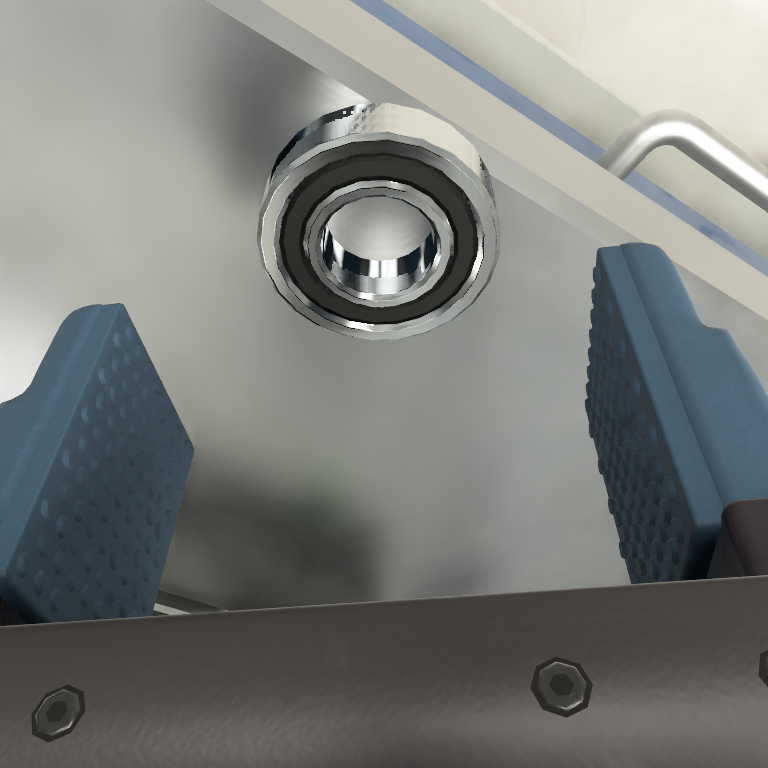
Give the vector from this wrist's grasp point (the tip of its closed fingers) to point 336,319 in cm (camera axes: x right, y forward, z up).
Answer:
(-0.9, 3.9, 1.1)

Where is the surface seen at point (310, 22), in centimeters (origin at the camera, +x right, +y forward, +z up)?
(-1.5, 14.7, 7.2)

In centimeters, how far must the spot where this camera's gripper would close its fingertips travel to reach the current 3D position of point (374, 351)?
6.6

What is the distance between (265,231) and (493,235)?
4.8 centimetres

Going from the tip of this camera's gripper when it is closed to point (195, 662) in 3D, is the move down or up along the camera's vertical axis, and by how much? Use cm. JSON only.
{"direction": "down", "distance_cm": 2.9}

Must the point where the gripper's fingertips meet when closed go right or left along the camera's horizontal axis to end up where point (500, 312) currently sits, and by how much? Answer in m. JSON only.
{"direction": "right", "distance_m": 0.032}

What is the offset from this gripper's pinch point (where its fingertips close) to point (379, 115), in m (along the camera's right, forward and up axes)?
(0.002, 0.013, 0.049)

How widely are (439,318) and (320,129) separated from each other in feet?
0.162

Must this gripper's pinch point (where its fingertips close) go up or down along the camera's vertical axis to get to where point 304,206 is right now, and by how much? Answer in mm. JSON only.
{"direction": "up", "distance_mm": 32}

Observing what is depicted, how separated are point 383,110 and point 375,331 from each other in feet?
0.162

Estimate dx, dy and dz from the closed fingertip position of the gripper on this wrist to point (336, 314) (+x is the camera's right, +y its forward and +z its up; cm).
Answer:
(-0.9, 3.9, 1.2)

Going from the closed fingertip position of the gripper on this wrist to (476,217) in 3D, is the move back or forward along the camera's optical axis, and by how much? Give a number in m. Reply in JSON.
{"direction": "forward", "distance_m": 0.020}

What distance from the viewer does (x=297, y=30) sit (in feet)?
0.469

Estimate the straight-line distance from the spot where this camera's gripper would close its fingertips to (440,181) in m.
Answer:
0.041

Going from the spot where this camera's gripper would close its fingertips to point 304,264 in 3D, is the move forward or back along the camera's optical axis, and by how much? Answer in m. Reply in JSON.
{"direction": "forward", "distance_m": 0.029}

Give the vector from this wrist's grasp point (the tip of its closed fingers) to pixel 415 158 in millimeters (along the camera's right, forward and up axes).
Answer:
(9, 10, 39)

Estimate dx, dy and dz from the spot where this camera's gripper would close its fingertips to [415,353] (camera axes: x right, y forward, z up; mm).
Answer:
(11, 66, 4)

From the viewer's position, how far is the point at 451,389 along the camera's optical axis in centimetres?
20.6

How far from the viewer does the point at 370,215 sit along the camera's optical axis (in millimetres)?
168

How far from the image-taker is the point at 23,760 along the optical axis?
0.202 ft
